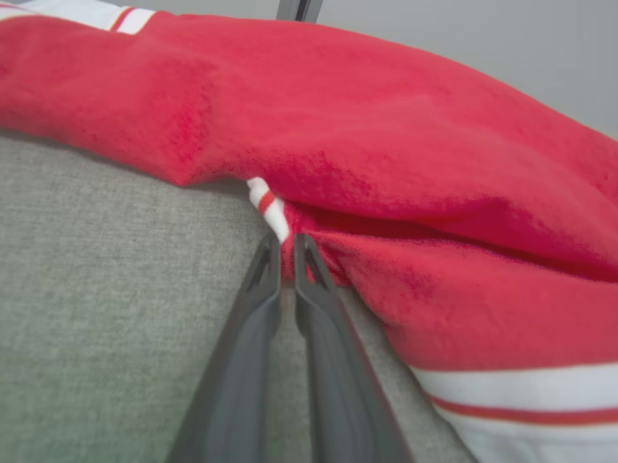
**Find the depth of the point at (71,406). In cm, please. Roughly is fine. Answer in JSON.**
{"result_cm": 7}

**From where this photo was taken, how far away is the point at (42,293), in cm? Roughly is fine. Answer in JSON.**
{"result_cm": 8}

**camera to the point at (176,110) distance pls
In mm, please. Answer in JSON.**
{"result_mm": 118}

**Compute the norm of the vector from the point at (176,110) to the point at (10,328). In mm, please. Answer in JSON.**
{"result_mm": 87}

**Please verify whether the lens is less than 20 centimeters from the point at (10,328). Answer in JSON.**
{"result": true}

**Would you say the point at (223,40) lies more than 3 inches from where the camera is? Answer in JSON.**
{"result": true}

